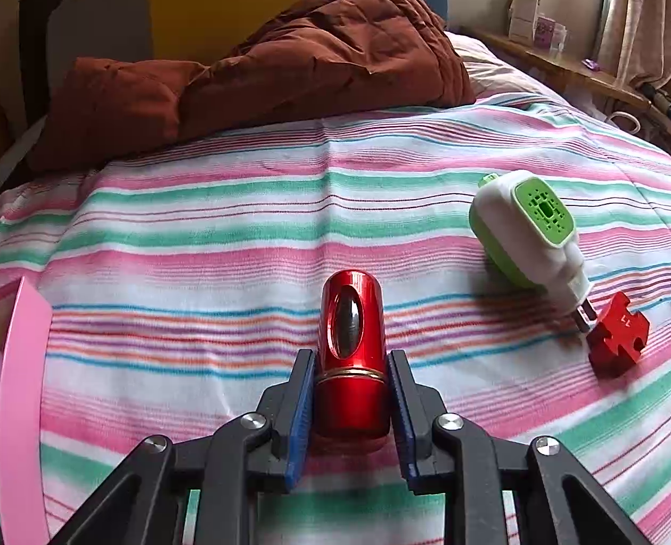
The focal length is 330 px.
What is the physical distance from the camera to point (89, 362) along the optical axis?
12.0cm

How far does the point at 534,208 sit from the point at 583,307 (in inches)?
2.48

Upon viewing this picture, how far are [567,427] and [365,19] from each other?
0.424 metres

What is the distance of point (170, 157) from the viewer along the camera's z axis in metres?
0.236

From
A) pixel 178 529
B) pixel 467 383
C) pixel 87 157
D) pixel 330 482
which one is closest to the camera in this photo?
pixel 178 529

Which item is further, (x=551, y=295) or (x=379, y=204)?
(x=379, y=204)

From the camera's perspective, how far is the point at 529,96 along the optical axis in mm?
338

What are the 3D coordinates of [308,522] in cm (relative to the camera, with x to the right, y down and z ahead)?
(-1.0, 8.4, 8.6)

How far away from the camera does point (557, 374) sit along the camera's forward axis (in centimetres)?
11.9

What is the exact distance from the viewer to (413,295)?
15.1 cm

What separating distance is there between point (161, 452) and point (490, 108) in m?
0.380

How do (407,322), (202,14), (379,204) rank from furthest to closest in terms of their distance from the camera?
(202,14)
(379,204)
(407,322)

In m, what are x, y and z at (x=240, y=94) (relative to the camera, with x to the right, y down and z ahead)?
(-0.081, -0.149, 0.238)

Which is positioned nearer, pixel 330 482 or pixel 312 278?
pixel 330 482

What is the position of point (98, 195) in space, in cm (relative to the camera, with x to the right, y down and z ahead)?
(-18.2, -5.8, 19.8)

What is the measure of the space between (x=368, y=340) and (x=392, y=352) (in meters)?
0.010

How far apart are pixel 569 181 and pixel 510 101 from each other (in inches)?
7.23

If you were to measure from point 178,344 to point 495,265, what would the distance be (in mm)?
162

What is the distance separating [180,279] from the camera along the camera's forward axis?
0.155 m

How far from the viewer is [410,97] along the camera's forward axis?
28.5 cm

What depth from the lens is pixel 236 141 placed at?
0.248m

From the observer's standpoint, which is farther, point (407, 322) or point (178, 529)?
point (407, 322)

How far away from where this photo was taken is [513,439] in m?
0.103
